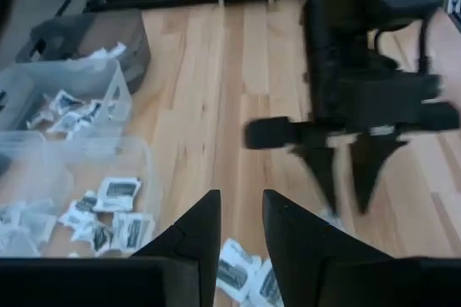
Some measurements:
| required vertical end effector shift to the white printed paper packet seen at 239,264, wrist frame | down: 154 mm |
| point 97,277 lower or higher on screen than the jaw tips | lower |
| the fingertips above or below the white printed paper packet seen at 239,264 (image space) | above |
